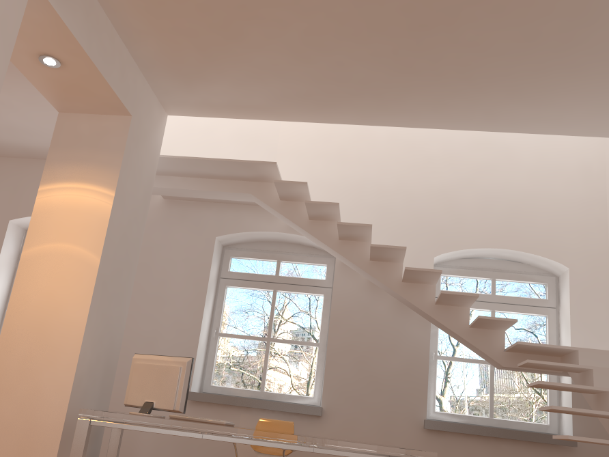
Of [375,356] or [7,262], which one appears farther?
[7,262]

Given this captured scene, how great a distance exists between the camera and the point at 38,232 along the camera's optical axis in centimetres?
456

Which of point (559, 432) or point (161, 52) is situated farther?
point (559, 432)

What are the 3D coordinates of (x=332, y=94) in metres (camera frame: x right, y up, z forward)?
(0.23, 1.09, 4.94)

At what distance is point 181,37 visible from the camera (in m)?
4.42

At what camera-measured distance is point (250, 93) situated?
5.07m

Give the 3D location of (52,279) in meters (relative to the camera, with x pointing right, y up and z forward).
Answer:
(-1.86, -0.37, 4.43)

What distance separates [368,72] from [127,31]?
181 centimetres

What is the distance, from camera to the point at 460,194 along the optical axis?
20.9 ft

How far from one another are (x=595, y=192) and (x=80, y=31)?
5086 mm

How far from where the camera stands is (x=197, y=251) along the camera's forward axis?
6.43 meters

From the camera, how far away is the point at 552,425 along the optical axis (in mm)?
5878

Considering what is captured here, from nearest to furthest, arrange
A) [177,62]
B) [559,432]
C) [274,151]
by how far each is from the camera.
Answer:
[177,62]
[559,432]
[274,151]

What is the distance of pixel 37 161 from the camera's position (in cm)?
698

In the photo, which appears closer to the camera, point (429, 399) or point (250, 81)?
point (250, 81)

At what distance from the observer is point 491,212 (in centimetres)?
628

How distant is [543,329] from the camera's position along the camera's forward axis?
7.89 metres

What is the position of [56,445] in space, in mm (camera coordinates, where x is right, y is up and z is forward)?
(-1674, -1460, 4034)

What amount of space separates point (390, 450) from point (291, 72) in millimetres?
2821

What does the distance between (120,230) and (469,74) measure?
9.55ft

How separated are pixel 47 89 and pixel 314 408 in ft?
11.9

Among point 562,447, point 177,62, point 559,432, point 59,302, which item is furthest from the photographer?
point 559,432

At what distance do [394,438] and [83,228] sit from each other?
3.37 meters
